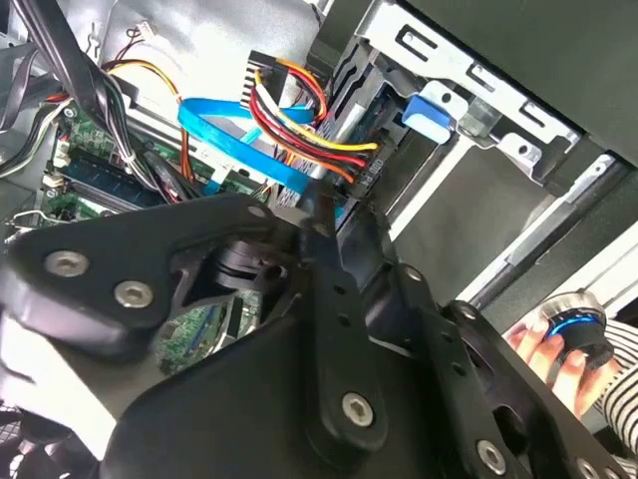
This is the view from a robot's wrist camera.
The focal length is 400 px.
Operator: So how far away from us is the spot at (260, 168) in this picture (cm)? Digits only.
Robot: 16
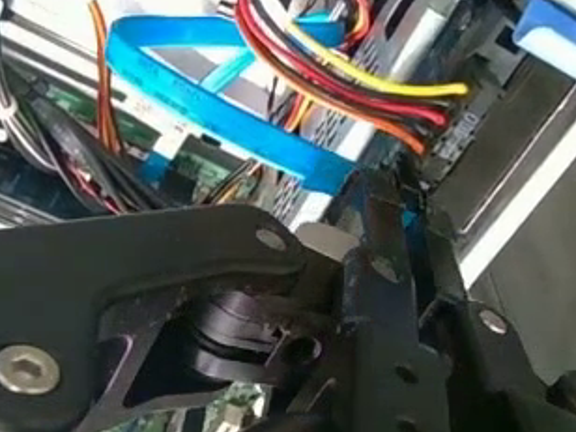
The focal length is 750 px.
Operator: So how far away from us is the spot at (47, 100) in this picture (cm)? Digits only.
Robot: 25
